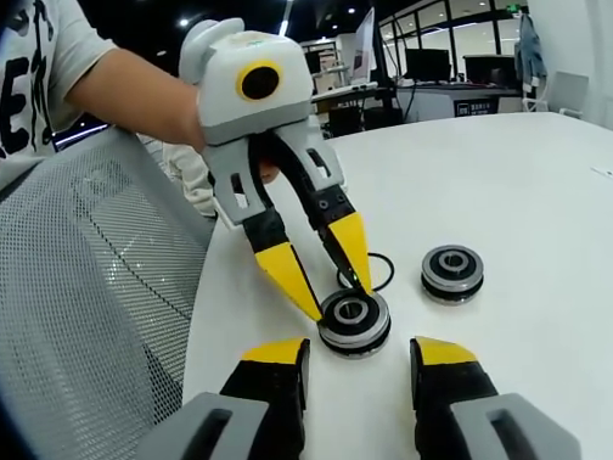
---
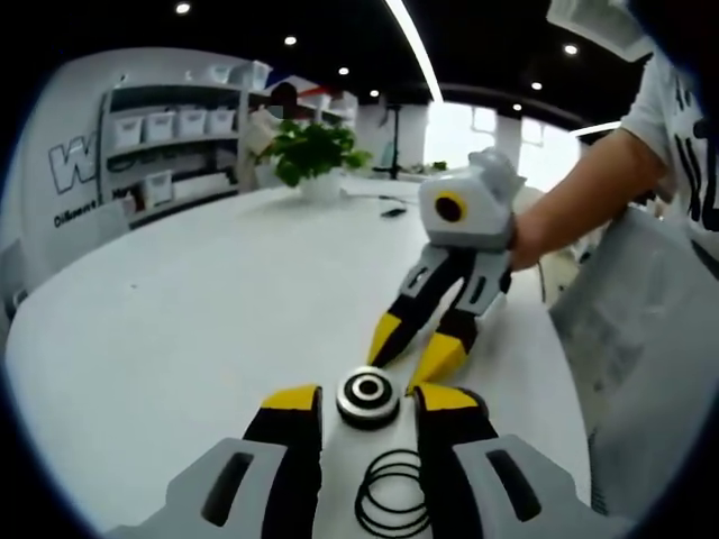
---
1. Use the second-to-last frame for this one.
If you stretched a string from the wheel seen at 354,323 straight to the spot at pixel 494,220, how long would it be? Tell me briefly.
Just about 172 mm.
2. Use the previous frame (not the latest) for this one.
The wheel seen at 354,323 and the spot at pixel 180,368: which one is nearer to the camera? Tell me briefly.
The wheel seen at 354,323 sits closer.
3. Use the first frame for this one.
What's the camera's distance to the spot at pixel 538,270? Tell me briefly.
Approximately 131 mm.
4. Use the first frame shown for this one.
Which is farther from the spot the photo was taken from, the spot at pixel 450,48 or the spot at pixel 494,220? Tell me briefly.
The more distant is the spot at pixel 450,48.
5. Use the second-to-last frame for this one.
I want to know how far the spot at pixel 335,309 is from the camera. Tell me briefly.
Somewhere near 142 mm.
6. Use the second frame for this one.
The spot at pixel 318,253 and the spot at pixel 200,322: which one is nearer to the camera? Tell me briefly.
Pretty sure it's the spot at pixel 200,322.
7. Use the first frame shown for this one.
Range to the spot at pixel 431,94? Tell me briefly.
Roughly 1810 mm from the viewpoint.
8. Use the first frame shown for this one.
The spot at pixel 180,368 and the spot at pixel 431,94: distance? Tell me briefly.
2374 mm or so.
